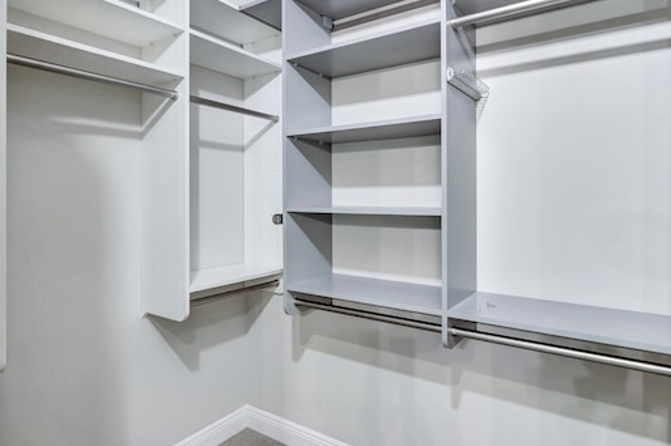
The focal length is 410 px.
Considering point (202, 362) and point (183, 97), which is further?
point (202, 362)

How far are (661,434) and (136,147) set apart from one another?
95.3 inches

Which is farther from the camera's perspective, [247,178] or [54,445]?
[247,178]

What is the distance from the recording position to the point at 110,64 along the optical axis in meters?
1.66

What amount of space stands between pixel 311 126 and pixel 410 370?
49.9 inches

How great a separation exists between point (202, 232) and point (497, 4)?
179cm

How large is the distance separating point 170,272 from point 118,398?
0.63 meters

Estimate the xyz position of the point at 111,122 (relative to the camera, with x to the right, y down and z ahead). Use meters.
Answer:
(-1.00, -0.46, 1.90)

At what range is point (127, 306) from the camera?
1996 millimetres

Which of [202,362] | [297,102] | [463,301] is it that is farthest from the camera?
[202,362]

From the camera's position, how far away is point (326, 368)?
7.33 ft

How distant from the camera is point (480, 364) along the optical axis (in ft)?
5.71

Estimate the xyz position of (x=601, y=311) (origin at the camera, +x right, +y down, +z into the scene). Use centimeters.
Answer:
(96, 32, 143)

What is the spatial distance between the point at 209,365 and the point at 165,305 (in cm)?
57

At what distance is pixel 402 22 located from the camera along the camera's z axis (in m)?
1.89

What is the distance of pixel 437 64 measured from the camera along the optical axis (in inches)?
70.4

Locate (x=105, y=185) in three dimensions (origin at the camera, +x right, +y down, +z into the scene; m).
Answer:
(-1.02, -0.17, 1.89)

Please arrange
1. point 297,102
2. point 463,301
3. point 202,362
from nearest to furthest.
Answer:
point 463,301 → point 297,102 → point 202,362

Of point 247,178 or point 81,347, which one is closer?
point 81,347

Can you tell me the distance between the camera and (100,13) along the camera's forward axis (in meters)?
1.63

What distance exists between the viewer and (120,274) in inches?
77.3

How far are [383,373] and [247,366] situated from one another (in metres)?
0.91

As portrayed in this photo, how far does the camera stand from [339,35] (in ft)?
6.95
